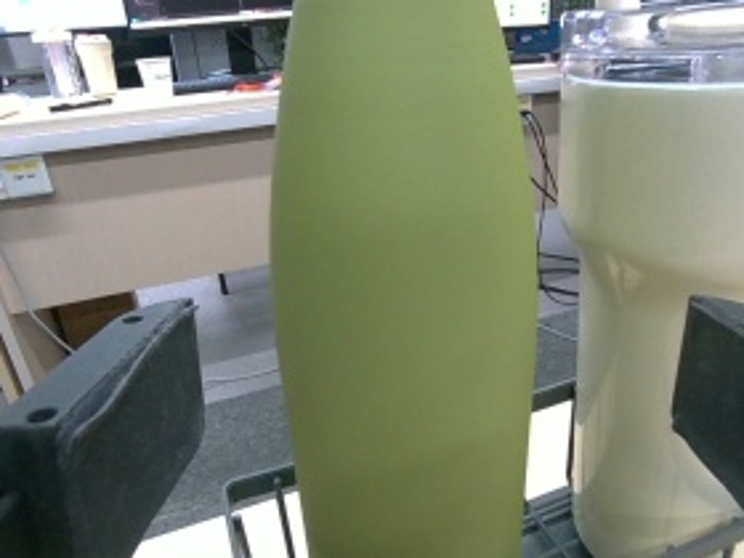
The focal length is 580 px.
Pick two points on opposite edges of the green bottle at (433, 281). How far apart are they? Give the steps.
Physical size ≈ 5.8 cm
Edge pixels: (275, 281), (535, 281)
Size in the image = 535 − 275 = 260 px
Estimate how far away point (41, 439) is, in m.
0.061
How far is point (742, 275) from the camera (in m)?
0.151
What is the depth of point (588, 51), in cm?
16.2
